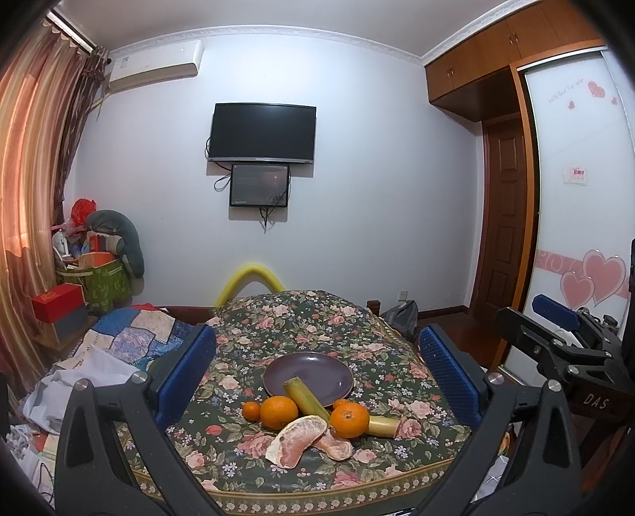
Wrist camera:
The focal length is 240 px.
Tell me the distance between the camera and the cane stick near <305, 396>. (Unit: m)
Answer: 0.38 meters
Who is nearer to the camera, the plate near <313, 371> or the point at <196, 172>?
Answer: the plate near <313, 371>
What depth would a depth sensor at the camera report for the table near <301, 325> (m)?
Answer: 0.82 meters
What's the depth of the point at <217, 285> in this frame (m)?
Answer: 1.67 meters
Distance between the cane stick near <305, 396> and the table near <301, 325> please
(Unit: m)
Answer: 0.45 meters
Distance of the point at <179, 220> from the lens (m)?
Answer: 1.53 meters
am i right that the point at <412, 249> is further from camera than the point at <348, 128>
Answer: yes
